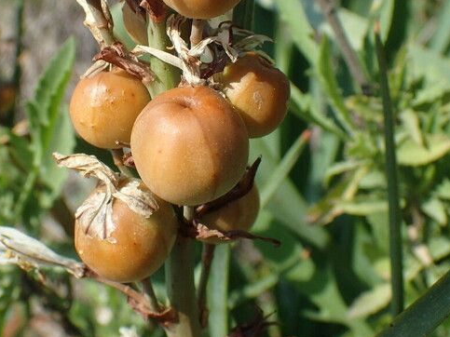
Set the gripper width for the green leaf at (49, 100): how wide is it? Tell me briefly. Approximately 0.5 centimeters.
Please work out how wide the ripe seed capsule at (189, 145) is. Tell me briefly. roughly 1.1 centimeters
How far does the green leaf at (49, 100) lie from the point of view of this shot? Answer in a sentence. I'd estimate 17.3 centimeters.
